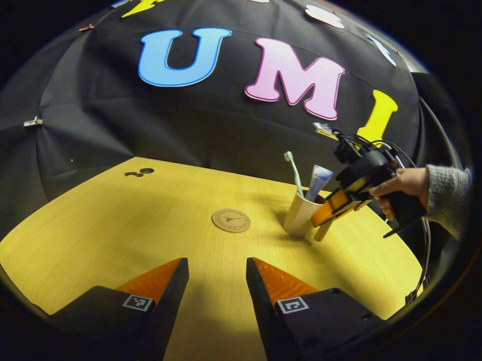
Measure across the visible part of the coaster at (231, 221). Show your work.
Real size ~ 9.3 cm
Opposite edges: (212, 216), (250, 225)
Apparent size = sqrt((250 - 212)**2 + (225 - 216)**2) = 39 px
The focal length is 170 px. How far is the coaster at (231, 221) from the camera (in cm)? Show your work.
Depth = focal length * real size / apparent size = 170 * 9.3 / 39 = 40.5 cm
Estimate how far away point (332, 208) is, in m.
0.27
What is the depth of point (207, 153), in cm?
66.6
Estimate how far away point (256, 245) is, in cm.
31.2
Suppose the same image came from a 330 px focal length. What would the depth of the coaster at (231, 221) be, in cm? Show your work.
Depth = focal length * real size / apparent size = 330 * 9.3 / 39 = 78.7 cm
